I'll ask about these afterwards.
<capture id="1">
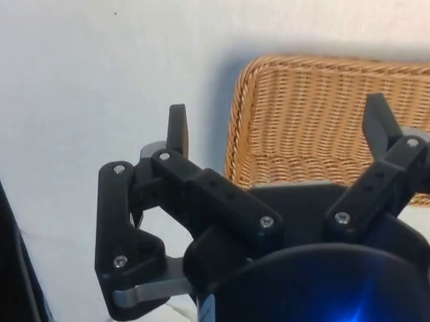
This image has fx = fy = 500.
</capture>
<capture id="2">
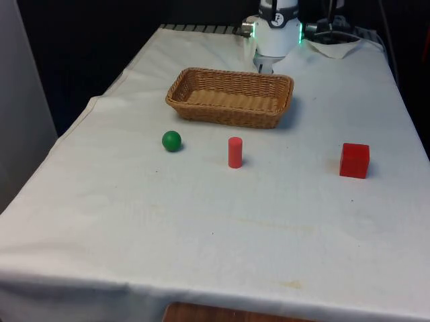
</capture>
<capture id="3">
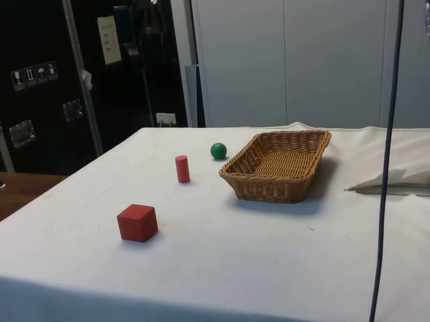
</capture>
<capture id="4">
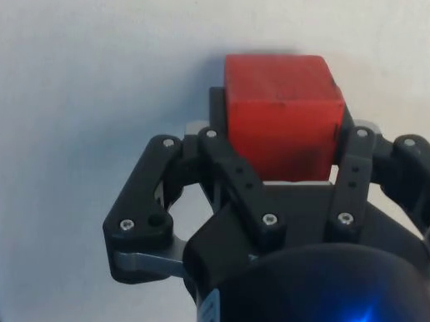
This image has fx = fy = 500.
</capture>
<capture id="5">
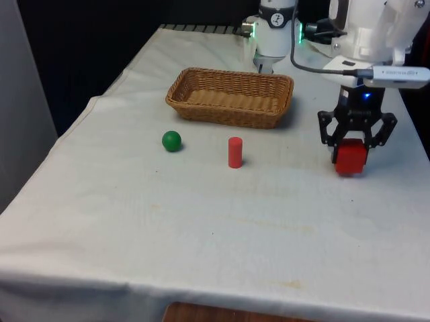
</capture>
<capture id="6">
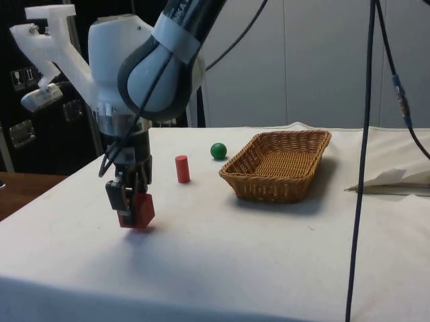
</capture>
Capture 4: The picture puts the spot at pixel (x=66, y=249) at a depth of 347 mm.
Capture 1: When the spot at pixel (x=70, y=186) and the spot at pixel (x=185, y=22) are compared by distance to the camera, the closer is the spot at pixel (x=185, y=22).
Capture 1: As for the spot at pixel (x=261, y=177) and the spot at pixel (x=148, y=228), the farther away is the spot at pixel (x=148, y=228).
